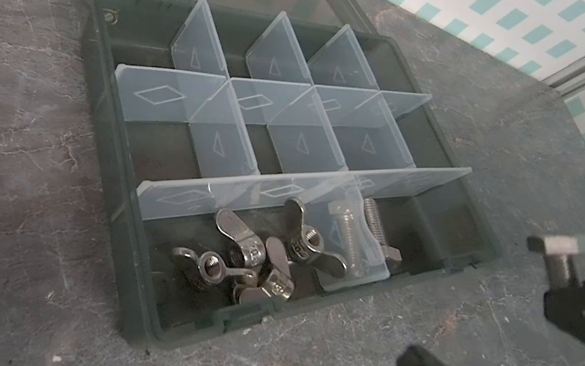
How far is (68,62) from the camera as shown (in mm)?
256

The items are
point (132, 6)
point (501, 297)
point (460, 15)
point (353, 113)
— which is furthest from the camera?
point (460, 15)

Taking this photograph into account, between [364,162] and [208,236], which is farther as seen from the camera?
[364,162]

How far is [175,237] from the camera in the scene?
0.260 m

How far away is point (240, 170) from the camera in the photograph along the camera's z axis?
257 mm

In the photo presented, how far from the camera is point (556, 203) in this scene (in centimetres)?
61.9

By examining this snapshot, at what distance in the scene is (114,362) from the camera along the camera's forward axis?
0.708ft

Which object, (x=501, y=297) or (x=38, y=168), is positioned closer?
(x=38, y=168)

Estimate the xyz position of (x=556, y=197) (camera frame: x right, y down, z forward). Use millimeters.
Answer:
(301, 9, 627)

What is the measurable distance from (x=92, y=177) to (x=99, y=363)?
0.311 ft

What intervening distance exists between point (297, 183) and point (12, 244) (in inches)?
6.35

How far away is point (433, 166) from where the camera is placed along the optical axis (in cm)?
41.8

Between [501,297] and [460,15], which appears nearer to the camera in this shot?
[501,297]

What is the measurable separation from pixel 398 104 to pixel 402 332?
166 millimetres

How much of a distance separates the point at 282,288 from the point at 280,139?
0.351ft

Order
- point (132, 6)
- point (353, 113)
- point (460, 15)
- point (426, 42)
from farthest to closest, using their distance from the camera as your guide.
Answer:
point (460, 15), point (426, 42), point (353, 113), point (132, 6)

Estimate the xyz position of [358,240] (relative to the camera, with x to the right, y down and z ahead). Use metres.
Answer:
(0.037, 0.031, 0.296)

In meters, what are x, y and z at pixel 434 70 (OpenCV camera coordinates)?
(0.164, -0.132, 0.580)

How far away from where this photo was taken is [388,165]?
36.4 centimetres

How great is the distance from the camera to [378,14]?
1.836 ft

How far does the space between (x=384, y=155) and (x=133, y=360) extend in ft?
0.767

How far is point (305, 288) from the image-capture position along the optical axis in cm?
31.2

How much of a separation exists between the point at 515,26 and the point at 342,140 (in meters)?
0.480
